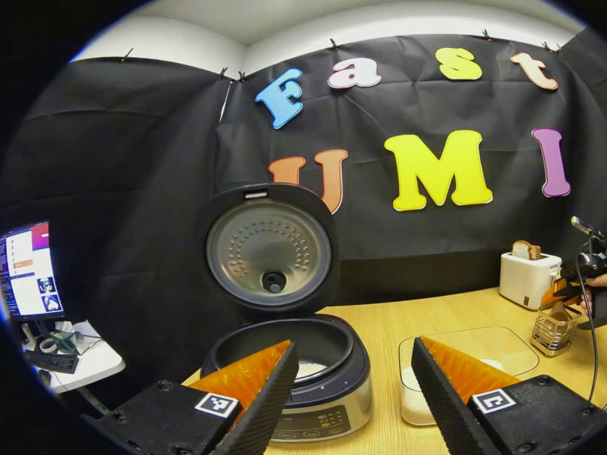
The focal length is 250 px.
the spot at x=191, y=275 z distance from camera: 85.0 cm.
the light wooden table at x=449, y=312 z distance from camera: 53.7 cm.
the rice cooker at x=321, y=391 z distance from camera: 17.5 cm.
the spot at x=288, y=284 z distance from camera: 36.3 cm.
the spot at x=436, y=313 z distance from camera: 56.0 cm.
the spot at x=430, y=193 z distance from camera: 67.1 cm.
